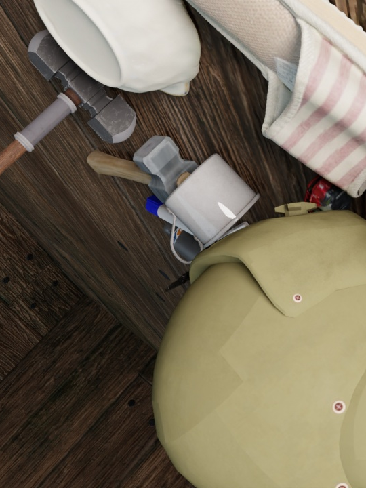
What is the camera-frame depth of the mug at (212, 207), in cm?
67.6
